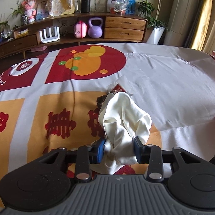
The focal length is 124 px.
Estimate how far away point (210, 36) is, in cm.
104.1
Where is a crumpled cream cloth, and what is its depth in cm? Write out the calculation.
Location: (125, 115)
Endpoints: (118, 169), (126, 93)
Size in the image = √((126 - 118)² + (169 - 93)²) = 76 px
True size ≈ 9.0 cm
Distance from the camera = focal length · true size / size in the image = 124 · 9.0 / 76 = 14.7 cm
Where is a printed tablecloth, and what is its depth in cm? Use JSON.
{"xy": [170, 82], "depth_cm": 28.4}
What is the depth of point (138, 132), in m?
0.14
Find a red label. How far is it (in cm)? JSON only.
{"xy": [118, 87], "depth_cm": 19.7}
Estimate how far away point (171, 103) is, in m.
0.23
